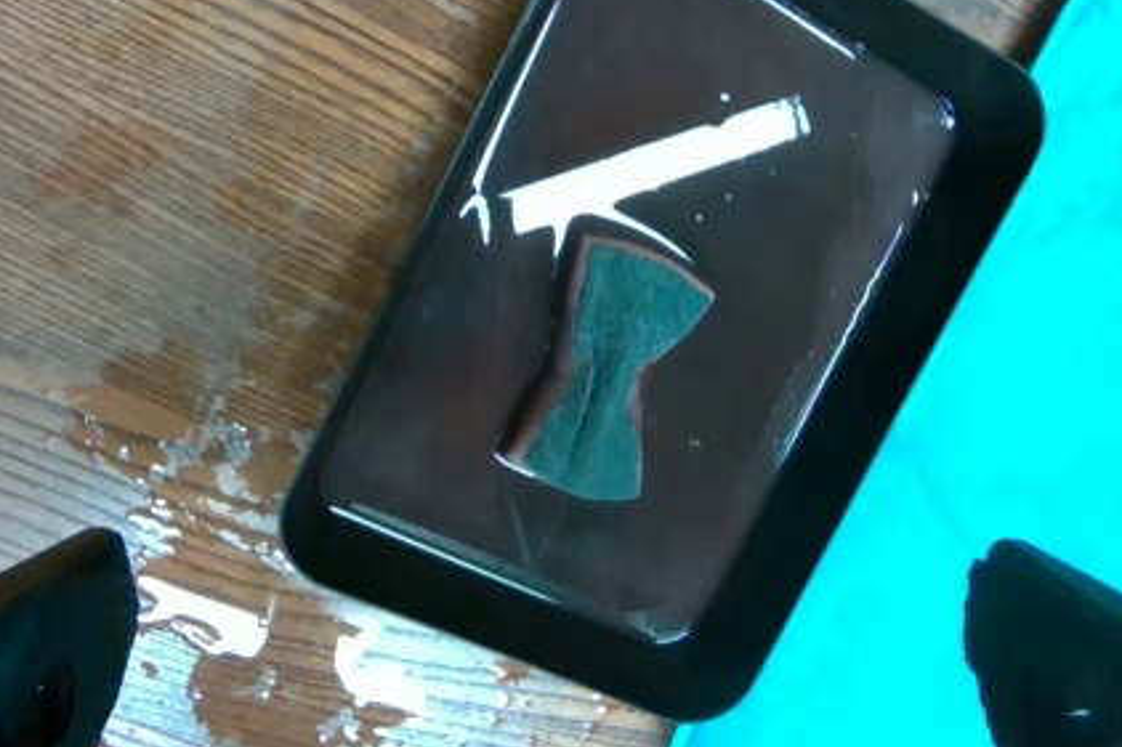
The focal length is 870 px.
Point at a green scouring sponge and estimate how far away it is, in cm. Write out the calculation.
Position in the image: (642, 299)
Endpoints: (562, 487), (654, 255)
Span in the image = √((654 − 562)² + (487 − 255)²) = 250 px
Physical span ≈ 9.4 cm
Distance from the camera = focal length × physical span / span in the image = 870 × 9.4 / 250 = 32.7 cm
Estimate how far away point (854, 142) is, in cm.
33.9
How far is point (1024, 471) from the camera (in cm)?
37.2
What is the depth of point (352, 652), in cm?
34.0
